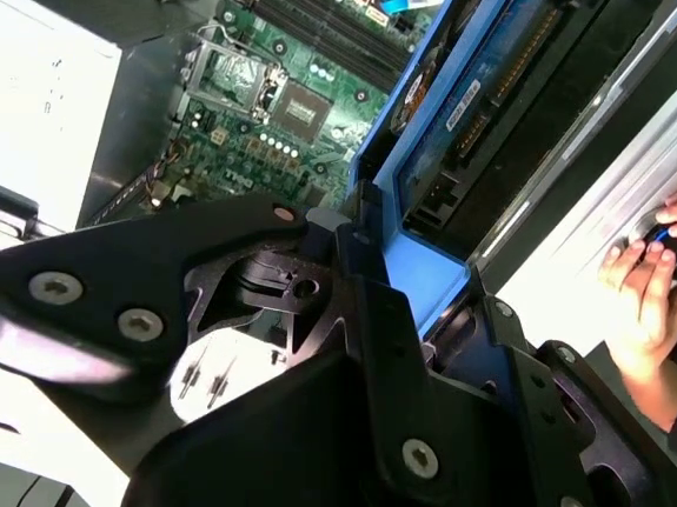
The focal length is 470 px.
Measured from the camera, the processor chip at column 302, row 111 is thirty-nine centimetres away.
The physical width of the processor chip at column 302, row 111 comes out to four centimetres.
